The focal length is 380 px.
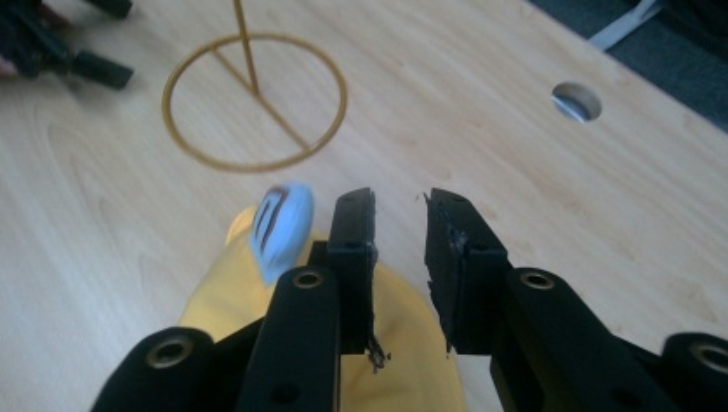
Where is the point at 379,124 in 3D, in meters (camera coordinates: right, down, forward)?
(0.014, -0.073, 0.338)

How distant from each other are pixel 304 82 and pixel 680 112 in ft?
1.209

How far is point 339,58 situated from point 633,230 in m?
0.303

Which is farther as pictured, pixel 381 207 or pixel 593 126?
pixel 593 126

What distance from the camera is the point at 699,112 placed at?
3.929ft

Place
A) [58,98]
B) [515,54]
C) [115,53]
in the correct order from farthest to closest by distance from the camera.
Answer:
[515,54], [115,53], [58,98]

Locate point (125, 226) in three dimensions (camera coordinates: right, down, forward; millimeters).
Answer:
(-177, 15, 278)

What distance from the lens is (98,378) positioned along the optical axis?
9.18 inches

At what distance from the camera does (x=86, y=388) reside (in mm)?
230

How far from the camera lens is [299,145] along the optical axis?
0.321m

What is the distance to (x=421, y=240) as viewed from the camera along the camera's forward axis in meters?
0.292

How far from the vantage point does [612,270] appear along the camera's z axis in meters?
0.295

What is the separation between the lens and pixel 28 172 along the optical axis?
0.953 ft

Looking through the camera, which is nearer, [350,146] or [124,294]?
[124,294]

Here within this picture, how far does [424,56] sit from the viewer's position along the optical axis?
381mm

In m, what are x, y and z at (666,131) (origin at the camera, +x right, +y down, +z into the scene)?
(0.289, -0.072, 0.360)

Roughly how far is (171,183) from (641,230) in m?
0.385

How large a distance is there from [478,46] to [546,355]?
0.400m

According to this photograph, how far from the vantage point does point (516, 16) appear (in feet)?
1.377

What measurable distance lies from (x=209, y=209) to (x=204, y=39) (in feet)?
0.618

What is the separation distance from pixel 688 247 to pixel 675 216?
1.10 inches

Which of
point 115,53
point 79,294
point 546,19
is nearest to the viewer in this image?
point 79,294

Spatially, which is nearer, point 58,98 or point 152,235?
point 152,235
